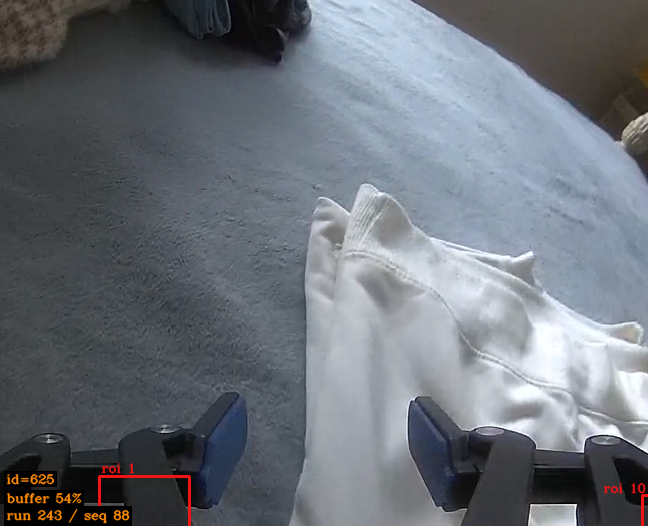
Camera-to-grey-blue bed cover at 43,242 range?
Around 0.210m
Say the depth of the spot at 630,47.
Around 1.616m
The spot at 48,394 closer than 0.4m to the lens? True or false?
True
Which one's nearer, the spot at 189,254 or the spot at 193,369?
The spot at 193,369
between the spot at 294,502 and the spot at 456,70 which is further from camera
The spot at 456,70
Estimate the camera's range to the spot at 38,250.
Around 0.206m
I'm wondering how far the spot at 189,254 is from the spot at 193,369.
Around 0.061m
